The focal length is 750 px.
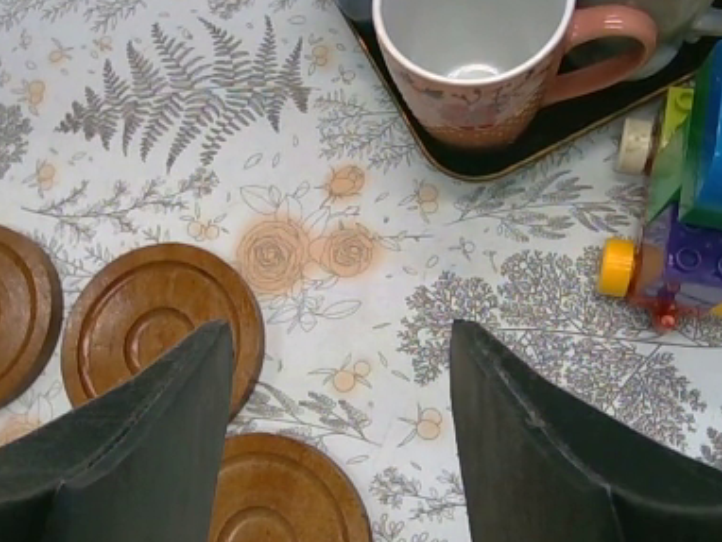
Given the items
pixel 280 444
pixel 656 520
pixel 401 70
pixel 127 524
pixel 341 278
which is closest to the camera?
pixel 656 520

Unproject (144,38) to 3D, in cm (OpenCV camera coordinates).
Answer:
(-13.3, -14.3, 44.7)

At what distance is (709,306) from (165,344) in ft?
0.86

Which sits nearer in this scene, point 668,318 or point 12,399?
point 668,318

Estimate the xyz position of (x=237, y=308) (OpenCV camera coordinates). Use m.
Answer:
(-0.064, 0.019, 0.382)

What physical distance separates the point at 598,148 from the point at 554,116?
35 mm

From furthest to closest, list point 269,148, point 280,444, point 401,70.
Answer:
point 269,148, point 280,444, point 401,70

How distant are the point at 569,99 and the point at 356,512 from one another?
223 millimetres

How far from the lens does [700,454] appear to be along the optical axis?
337 mm

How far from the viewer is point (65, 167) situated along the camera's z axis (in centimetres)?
43.3

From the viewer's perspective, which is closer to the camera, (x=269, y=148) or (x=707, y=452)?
(x=707, y=452)

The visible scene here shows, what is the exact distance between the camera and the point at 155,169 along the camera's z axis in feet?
1.39

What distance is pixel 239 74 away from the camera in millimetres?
430

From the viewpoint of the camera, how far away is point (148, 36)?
44.8 cm

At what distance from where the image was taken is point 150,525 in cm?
8.9

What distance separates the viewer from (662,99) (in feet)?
1.21

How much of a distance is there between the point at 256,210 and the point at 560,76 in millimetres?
172

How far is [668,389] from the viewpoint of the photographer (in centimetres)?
34.6

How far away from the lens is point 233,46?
43.5 cm

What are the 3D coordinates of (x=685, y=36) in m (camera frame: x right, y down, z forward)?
(0.152, -0.110, 0.345)

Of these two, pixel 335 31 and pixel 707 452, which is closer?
pixel 707 452

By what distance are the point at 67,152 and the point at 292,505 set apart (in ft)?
0.80

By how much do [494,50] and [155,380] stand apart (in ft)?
0.96
